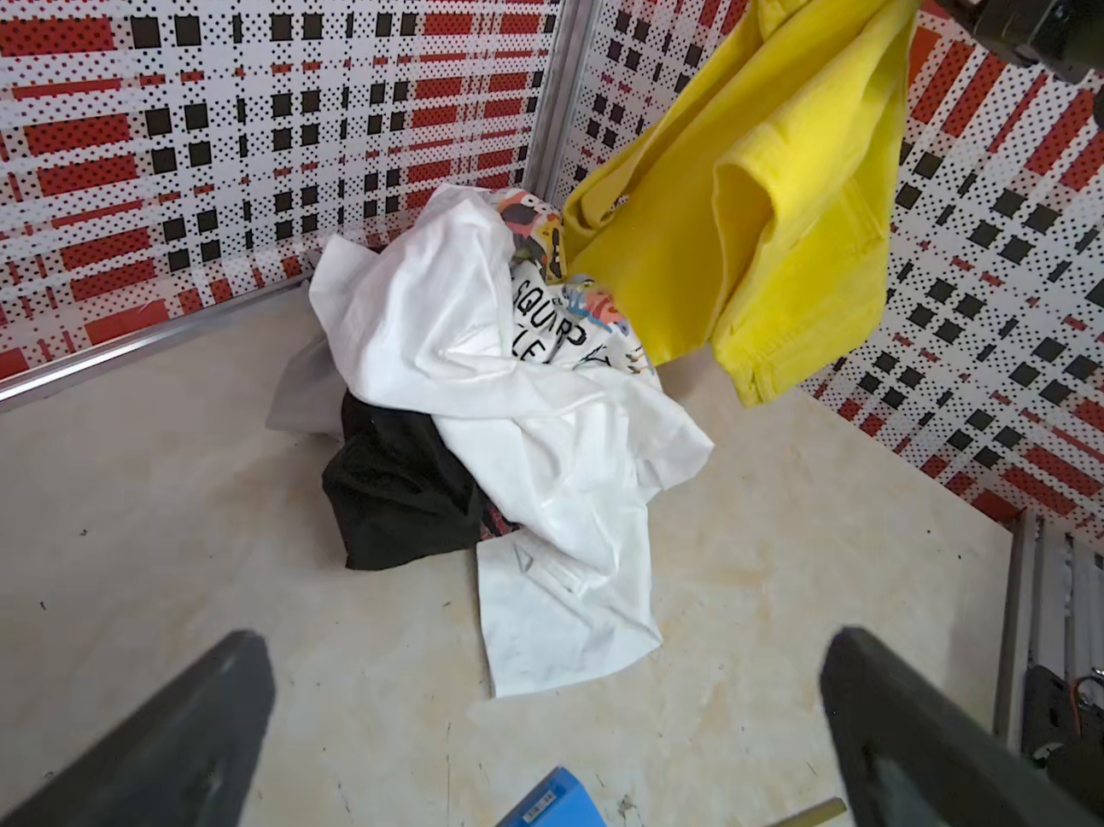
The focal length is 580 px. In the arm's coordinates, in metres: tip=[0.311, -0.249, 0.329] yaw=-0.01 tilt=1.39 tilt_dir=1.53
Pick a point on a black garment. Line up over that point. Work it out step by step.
Black garment: at (411, 506)
Spot straight below the gripper: below the image
Gap right in the image: about -0.040 m
Gap up in the image: about 0.195 m
Image right, in the arm's axes = (cos(yaw), sin(yaw)) = (cos(-0.01), sin(-0.01)) = (1.000, -0.010)
Image up, in the arm's axes = (-sin(yaw), cos(yaw)) = (0.010, 1.000)
Move = gap right * image right + gap up * image up = -0.040 * (1.000, -0.010) + 0.195 * (0.010, 1.000) = (-0.038, 0.195) m
New position = tip + move = (0.311, -0.249) + (-0.038, 0.195) = (0.273, -0.054) m
Distance to move = sqrt((-0.038)^2 + 0.195^2) = 0.199 m
Already lined up (within 0.02 m)? 0.199 >= 0.02, so no
